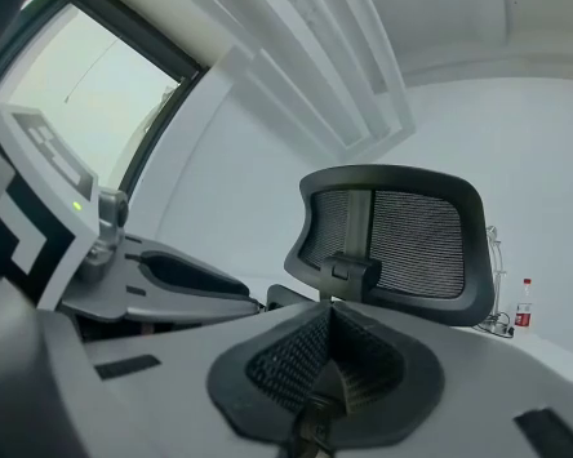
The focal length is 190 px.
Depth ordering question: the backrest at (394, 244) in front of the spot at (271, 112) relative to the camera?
Yes.
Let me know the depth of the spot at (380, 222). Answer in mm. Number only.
223
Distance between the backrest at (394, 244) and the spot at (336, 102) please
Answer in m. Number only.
1.204
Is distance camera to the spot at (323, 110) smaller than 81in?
Yes.
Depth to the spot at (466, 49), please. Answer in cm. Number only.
81.1
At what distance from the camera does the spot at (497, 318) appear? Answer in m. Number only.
0.455
